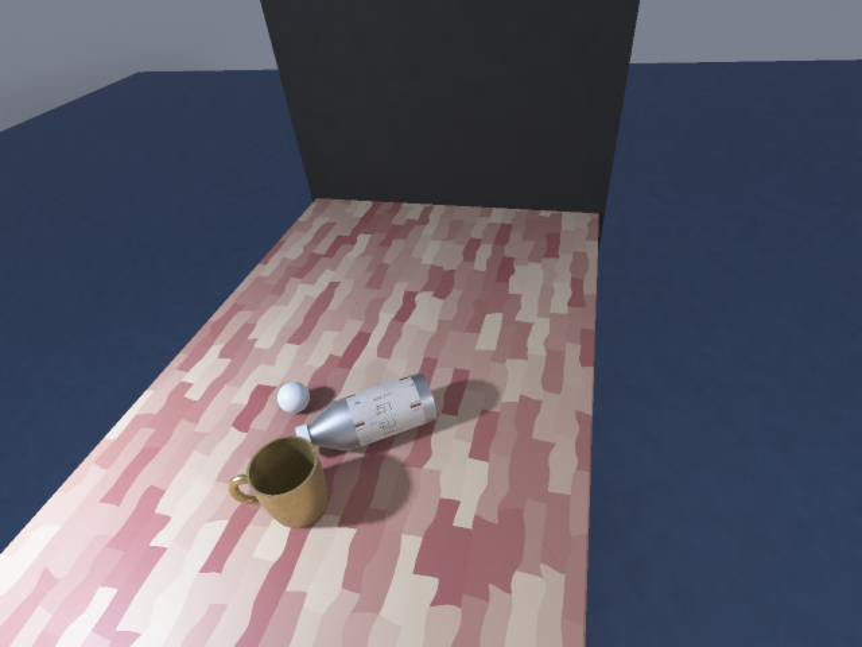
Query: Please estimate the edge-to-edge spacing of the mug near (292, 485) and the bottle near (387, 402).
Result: 1.2 cm.
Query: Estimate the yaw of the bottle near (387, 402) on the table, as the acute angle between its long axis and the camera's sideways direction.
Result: 21 degrees.
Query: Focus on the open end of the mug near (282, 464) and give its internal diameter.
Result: 6.6 cm.
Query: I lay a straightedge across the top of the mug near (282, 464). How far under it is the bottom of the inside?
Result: 6.6 cm.
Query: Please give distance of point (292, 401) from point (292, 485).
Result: 10.7 cm.
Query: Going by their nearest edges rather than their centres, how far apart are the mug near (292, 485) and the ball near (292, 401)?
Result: 8.4 cm.
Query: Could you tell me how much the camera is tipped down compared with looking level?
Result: 41 degrees.
